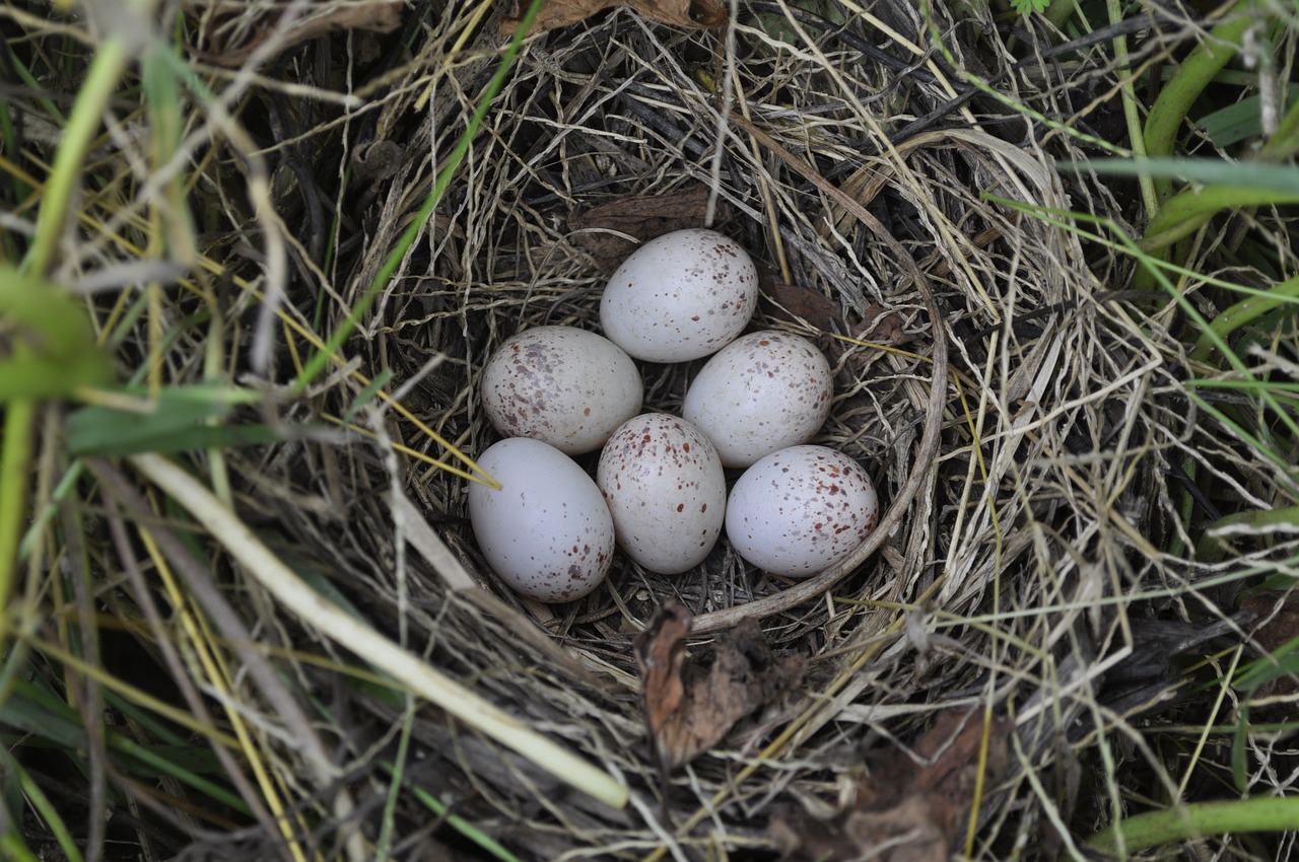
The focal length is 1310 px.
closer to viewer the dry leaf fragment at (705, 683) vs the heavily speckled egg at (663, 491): dry leaf fragment
